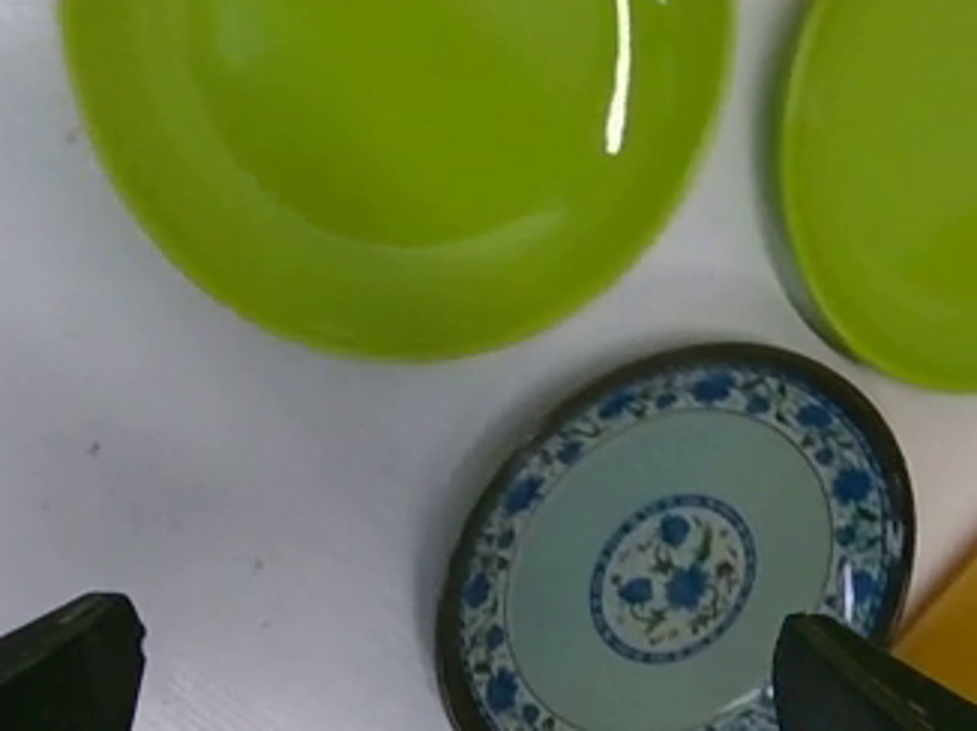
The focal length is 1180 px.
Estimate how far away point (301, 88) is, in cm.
26.3
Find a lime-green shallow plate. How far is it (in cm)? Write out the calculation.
Position in the image: (394, 19)
Edge pixels: (70, 62), (723, 62)
Apparent size = 723 − 70 = 653 px
True size ≈ 14.8 cm
Distance = focal length × true size / apparent size = 1180 × 14.8 / 653 = 26.7 cm
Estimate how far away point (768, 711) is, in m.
0.369
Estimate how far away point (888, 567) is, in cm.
35.6
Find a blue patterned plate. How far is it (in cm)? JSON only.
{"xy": [714, 492], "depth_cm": 33.8}
